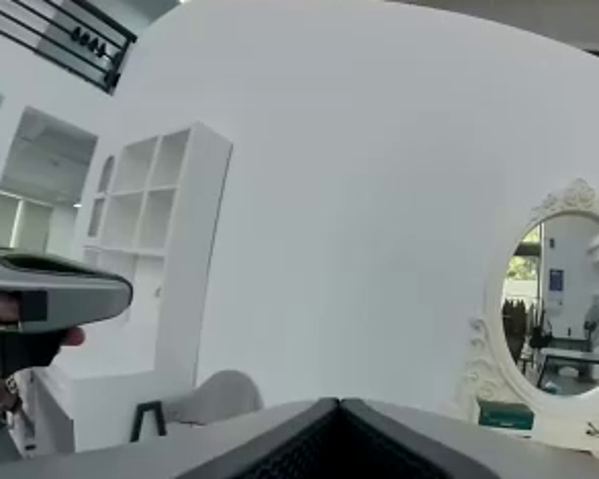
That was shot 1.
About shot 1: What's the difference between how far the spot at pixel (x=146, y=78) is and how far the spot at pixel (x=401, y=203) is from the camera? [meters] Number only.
1.31
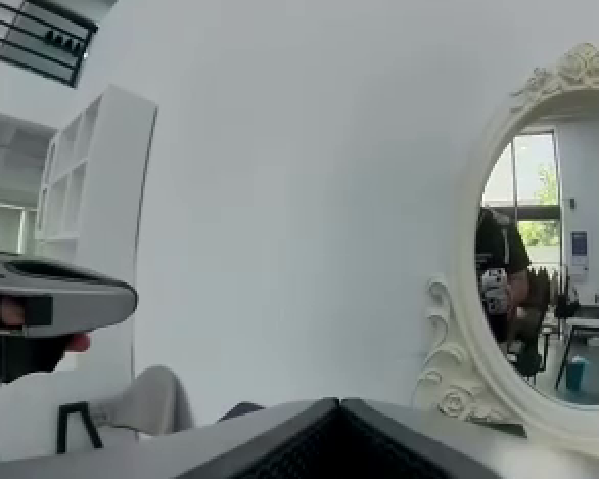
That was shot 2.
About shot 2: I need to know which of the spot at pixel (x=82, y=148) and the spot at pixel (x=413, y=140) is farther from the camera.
spot at pixel (x=82, y=148)
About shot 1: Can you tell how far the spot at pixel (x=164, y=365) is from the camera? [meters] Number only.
1.28
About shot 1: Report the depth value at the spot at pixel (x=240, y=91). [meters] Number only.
1.66
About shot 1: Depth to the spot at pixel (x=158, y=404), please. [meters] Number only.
1.20
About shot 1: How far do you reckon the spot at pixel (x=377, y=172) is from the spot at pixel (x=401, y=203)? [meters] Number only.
0.16
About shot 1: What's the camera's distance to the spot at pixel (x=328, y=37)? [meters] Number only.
1.43
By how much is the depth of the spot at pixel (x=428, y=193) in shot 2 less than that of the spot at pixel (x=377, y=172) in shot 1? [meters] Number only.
0.54
